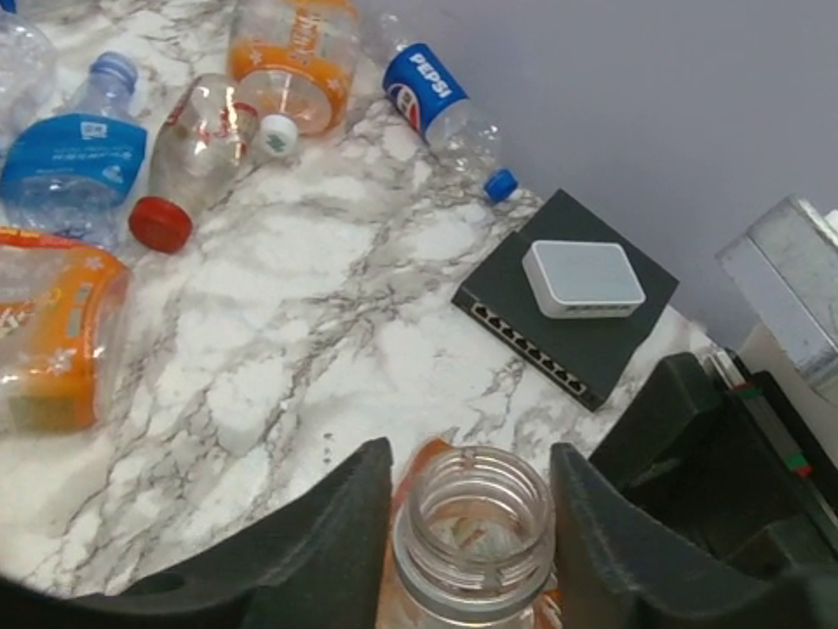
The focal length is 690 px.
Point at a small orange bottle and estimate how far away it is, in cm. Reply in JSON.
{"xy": [295, 28], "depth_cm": 59.8}
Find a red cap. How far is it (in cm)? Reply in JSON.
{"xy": [159, 223], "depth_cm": 47.6}
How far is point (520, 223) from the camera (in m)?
0.690
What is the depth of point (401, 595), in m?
0.138
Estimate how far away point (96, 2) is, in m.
0.606
